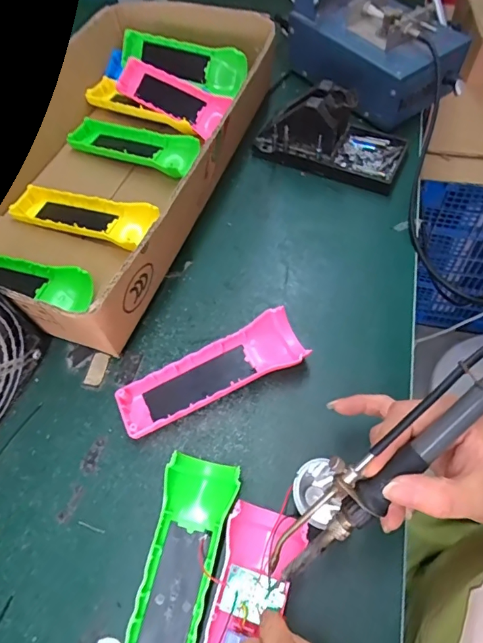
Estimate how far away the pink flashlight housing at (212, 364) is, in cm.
35.8
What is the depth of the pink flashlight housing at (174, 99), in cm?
50.9
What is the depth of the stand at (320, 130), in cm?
46.7
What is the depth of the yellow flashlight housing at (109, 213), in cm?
44.4
